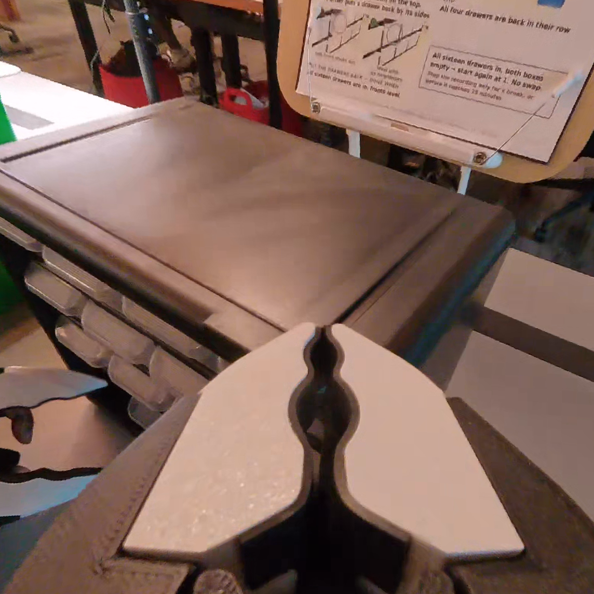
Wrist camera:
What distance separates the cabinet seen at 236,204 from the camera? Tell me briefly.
Looks like 218 mm.
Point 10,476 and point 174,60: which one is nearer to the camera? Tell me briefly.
The closer one is point 10,476.
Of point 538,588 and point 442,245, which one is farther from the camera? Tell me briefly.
Point 442,245 is the more distant one.
